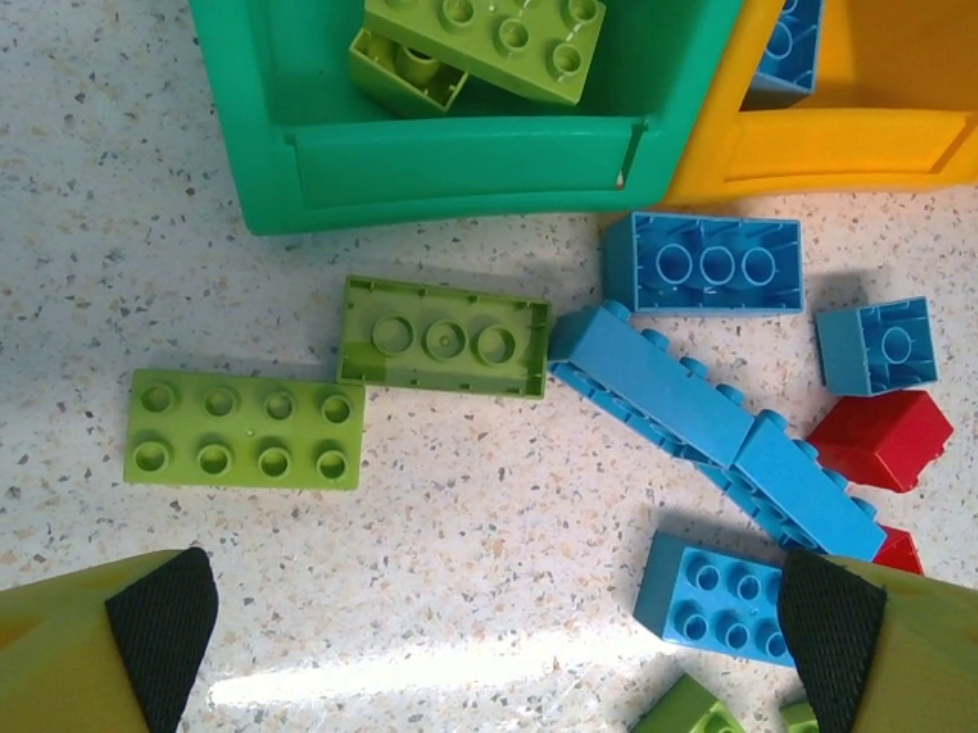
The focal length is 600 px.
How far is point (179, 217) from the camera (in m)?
0.17
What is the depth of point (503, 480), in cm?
19.8
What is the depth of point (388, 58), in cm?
17.0
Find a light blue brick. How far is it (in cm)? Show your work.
Location: (705, 599)
Edge pixels: (710, 650), (734, 555)
Span in pixels = √((734 - 710)² + (650 - 555)²) = 98 px
True span ≈ 3.2 cm
Distance = focal length · true span / span in pixels = 600 · 3.2 / 98 = 19.6 cm
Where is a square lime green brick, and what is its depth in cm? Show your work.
Location: (202, 428)
Edge pixels: (128, 425), (362, 440)
Span in pixels = √((362 - 128)² + (440 - 425)²) = 234 px
True span ≈ 6.3 cm
Distance = focal length · true span / span in pixels = 600 · 6.3 / 234 = 16.2 cm
